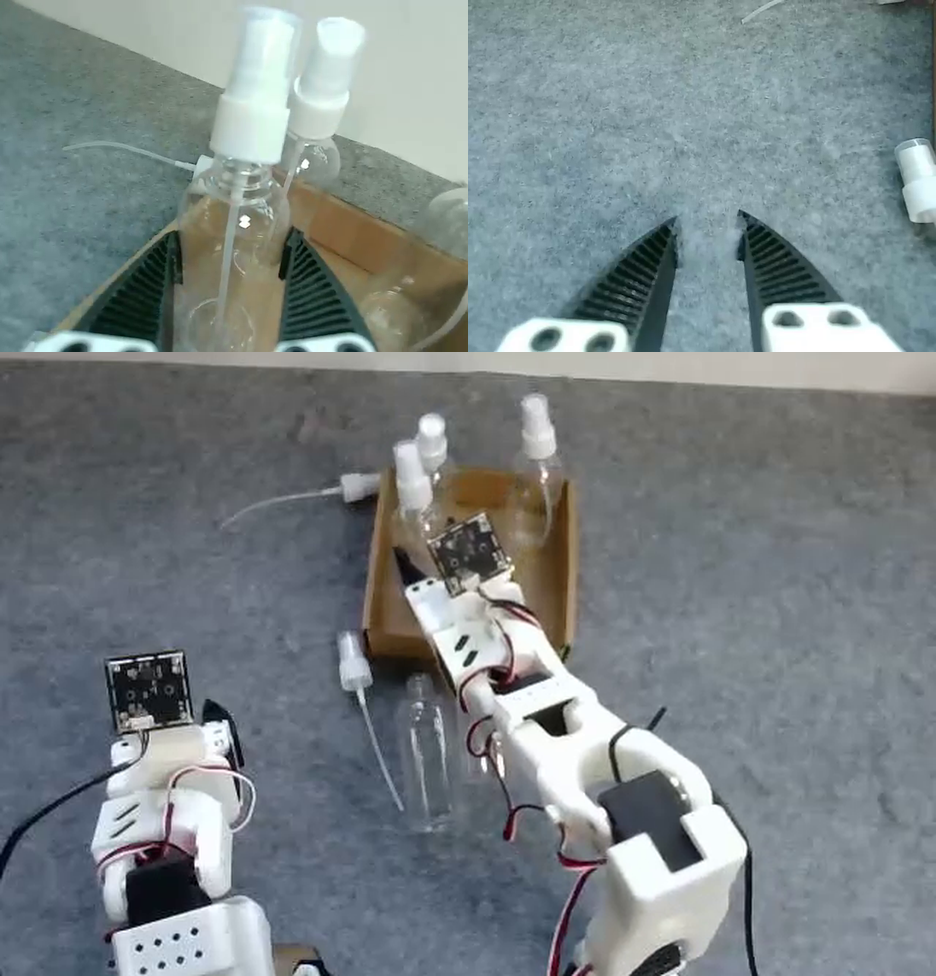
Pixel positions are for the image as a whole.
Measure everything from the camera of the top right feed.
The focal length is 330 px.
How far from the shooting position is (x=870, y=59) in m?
0.228

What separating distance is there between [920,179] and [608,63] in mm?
223

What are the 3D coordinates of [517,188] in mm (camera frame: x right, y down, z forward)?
(-119, 9, 215)

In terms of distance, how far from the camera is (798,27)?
251mm

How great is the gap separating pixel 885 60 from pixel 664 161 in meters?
0.165

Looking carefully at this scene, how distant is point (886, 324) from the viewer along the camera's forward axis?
15.4cm

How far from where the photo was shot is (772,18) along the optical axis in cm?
25.8

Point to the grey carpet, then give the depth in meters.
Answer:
(614, 110), 0.235 meters

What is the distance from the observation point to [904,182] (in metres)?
0.177

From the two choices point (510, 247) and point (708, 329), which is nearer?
point (708, 329)

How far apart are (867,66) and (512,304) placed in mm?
263

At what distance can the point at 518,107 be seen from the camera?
0.249 metres

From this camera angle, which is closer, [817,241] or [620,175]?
[817,241]

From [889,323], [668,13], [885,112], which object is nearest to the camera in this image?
[889,323]

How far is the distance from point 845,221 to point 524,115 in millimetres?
228

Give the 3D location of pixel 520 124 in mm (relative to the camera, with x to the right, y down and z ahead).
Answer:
(-131, -37, 241)

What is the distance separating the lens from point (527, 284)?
0.607 feet

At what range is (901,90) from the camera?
21.3cm
